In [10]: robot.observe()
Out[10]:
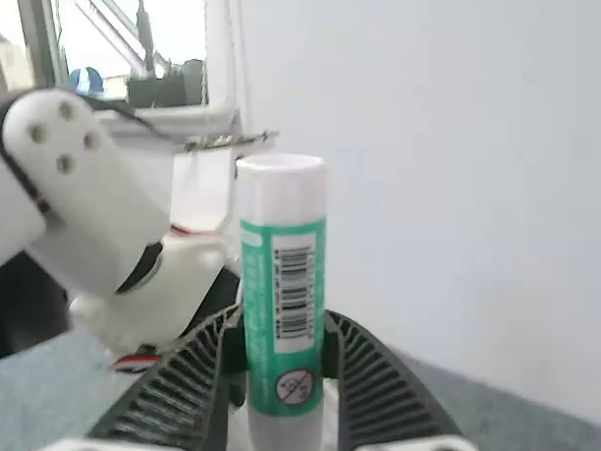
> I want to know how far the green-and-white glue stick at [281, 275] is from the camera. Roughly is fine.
10cm.
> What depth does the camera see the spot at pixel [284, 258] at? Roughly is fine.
10cm.
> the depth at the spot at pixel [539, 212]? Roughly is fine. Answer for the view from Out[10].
41cm.
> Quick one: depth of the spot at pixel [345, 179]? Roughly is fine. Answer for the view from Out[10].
54cm.
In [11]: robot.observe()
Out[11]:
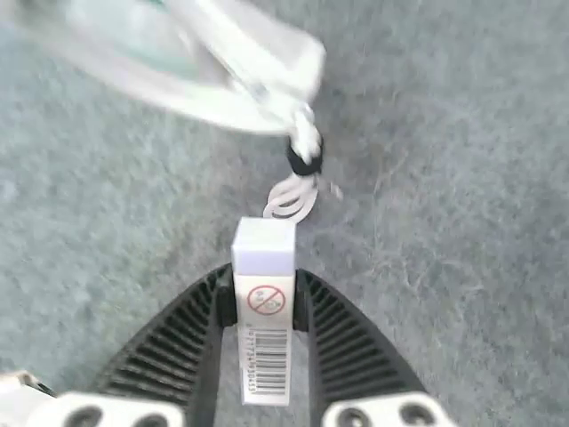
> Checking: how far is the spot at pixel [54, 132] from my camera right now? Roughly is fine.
33cm.
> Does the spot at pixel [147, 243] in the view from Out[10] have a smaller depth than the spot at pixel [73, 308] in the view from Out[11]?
Yes.
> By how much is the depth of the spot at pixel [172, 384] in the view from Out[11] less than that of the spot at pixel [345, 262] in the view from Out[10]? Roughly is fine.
49cm.
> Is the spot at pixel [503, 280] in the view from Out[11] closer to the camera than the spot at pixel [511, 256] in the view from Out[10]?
Yes.
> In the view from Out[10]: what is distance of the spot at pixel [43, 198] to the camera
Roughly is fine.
13cm.
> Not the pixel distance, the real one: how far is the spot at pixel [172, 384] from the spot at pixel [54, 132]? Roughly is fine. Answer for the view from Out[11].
32cm.
